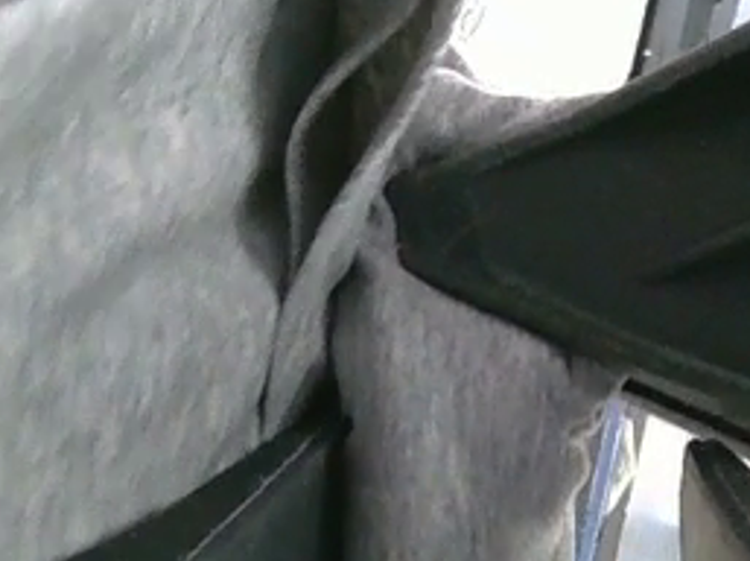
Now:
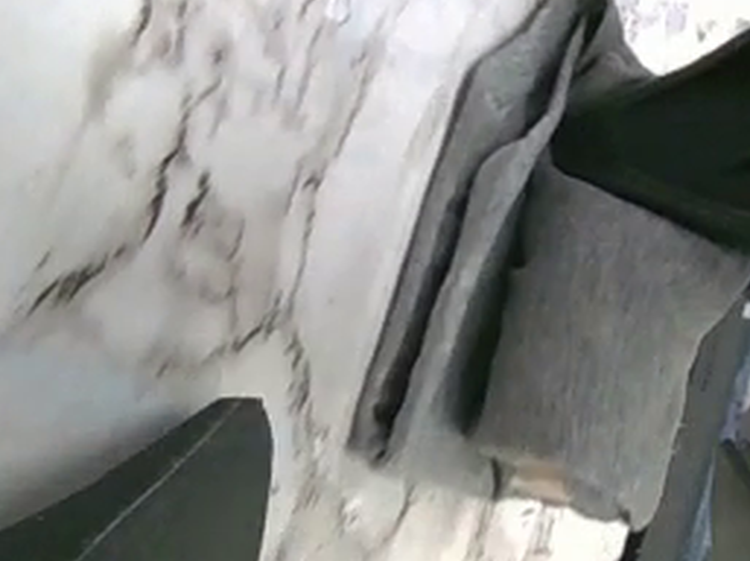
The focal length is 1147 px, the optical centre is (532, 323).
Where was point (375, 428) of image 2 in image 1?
out of view
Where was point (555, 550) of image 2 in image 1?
out of view
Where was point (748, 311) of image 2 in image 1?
hidden
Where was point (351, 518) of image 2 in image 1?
out of view
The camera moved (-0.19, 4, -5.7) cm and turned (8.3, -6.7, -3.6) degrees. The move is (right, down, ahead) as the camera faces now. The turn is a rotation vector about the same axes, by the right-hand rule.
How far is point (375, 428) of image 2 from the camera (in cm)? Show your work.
Same point in image 1: out of view, so can't triangulate
Depth by eye ≈ 19.3 cm
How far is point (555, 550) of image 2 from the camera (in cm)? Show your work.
Same point in image 1: out of view, so can't triangulate
Depth by eye ≈ 28.9 cm
